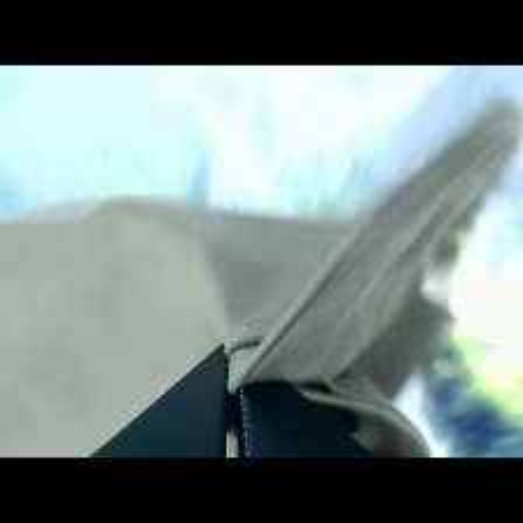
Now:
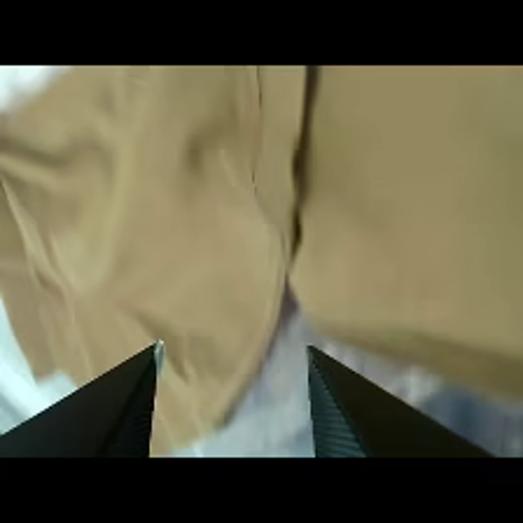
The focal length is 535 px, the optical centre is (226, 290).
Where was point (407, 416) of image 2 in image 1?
on the gripper
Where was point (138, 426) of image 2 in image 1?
on the gripper
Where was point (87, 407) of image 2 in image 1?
on the gripper
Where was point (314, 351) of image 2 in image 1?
on the gripper
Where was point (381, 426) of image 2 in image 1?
on the gripper
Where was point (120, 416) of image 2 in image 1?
on the gripper
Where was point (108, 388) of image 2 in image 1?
on the gripper
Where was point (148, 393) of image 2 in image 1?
on the gripper
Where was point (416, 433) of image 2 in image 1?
on the gripper
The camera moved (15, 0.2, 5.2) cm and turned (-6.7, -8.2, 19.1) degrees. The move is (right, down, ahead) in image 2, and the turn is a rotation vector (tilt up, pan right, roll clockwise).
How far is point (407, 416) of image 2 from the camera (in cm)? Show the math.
Same point in image 1: it moves with the camera, so can't triangulate
Depth ~ 14.0 cm
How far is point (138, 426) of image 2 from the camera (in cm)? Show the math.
Same point in image 1: it moves with the camera, so can't triangulate
Depth ~ 17.3 cm
